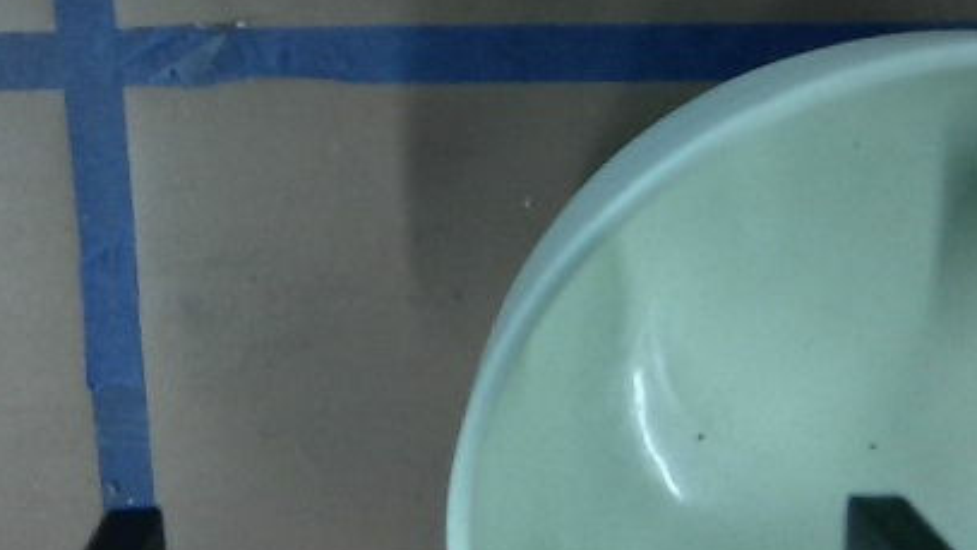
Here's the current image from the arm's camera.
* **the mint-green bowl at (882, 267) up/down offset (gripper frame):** 2.9 cm up.
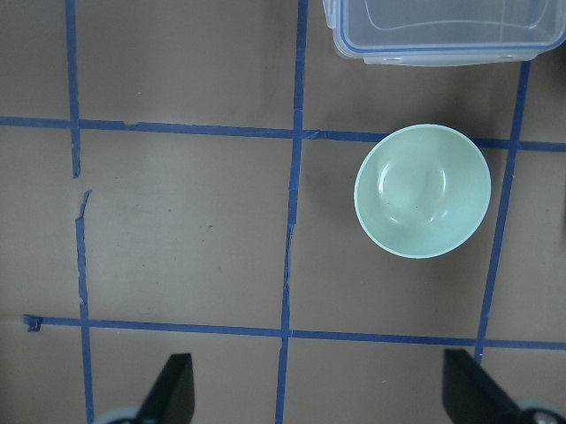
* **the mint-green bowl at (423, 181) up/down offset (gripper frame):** 5.8 cm up.
